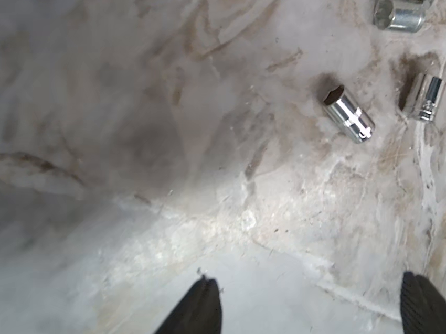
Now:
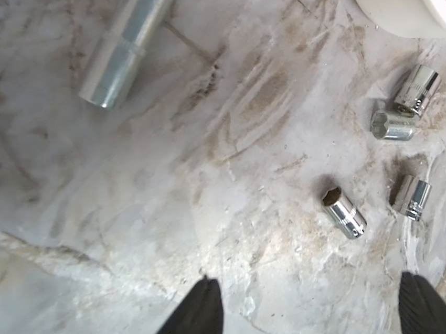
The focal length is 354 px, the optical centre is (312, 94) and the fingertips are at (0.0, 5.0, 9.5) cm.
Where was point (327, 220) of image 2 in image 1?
[330, 126]
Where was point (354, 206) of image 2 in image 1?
[359, 108]
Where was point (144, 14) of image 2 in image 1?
out of view
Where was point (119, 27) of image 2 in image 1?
out of view
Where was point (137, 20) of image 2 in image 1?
out of view
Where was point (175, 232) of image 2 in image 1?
[154, 136]
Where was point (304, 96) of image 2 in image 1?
out of view
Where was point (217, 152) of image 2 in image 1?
[196, 45]
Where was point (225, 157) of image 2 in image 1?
[206, 51]
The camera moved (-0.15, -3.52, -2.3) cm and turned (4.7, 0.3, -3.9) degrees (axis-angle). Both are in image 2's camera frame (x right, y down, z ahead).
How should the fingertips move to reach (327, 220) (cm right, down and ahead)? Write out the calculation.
Match in image 1: (330, 126)
Lens distortion: small, but non-square pixels can throw off triangulation
Depth: about 19.1 cm
Right of the camera: about 0.8 cm
Down from the camera: about 6.4 cm
Offset = (right, down, depth) - fingertips = (0.8, 6.4, 19.1) - (0.0, 5.0, 9.5) = (0.8, 1.4, 9.6) cm
Is that point where the fingertips would close? no
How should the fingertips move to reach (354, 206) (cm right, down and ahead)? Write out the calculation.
Match in image 1: (359, 108)
Lens distortion: small, but non-square pixels can throw off triangulation
Depth: about 18.5 cm
Right of the camera: about 2.2 cm
Down from the camera: about 5.5 cm
Offset = (right, down, depth) - fingertips = (2.2, 5.5, 18.5) - (0.0, 5.0, 9.5) = (2.2, 0.5, 9.0) cm
Is that point where the fingertips would close? no
